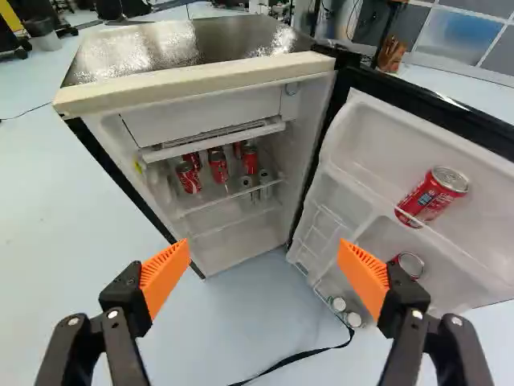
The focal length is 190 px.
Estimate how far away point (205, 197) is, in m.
0.67
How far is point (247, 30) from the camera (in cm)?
44.1
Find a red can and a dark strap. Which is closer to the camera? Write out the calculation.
Red can: at (434, 196), depth: about 28.0 cm
Dark strap: at (302, 354), depth: about 71.2 cm
Depths: 28.0 < 71.2
Closer to the camera: red can
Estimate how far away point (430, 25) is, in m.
2.31
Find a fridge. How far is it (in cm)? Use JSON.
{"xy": [193, 75], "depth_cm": 28.3}
